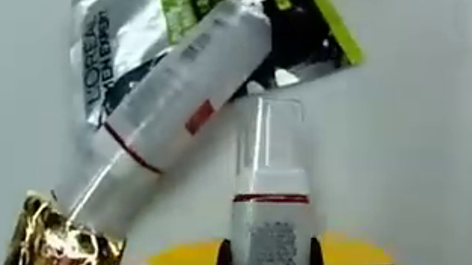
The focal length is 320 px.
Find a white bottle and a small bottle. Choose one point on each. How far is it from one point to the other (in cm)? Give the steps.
White bottle: at (190, 85), depth ≈ 12.5 cm
Small bottle: at (272, 228), depth ≈ 10.3 cm
Offset in the image plane ≈ 5.9 cm
Depth offset = 12.5 - 10.3 = 2.2 cm
Straight-line distance = √(offset in the image plane² + depth offset²) = √(5.9² + 2.2²) = 6.3 cm
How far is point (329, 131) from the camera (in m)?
0.147
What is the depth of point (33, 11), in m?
0.194
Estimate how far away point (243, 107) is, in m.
0.153
